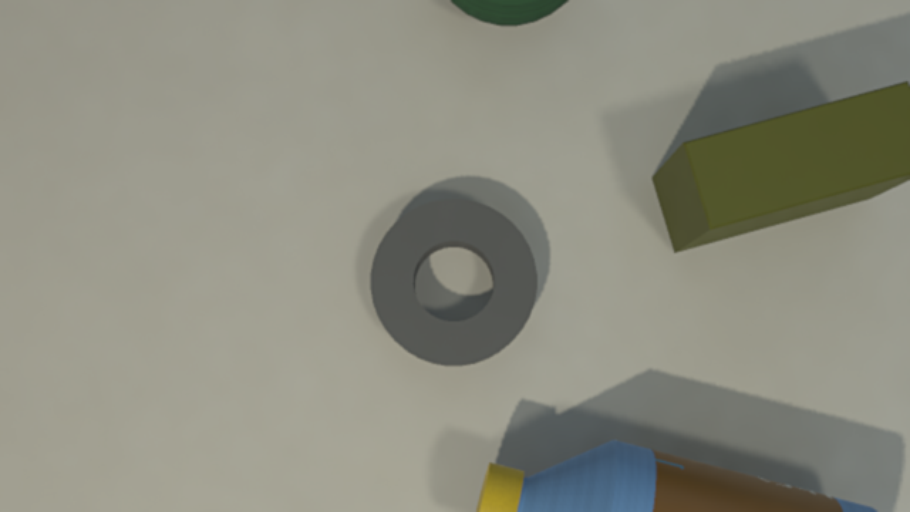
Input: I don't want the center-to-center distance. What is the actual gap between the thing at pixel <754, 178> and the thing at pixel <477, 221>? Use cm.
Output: 5.8 centimeters
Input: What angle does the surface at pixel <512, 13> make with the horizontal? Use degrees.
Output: 81°
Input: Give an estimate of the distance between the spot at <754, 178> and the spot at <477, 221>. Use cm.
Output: 10.9 centimeters
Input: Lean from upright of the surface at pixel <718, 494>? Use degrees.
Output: 42°
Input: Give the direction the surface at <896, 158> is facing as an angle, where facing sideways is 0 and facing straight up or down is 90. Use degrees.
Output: 90°
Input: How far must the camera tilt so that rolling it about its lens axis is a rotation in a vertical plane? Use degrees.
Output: 83°
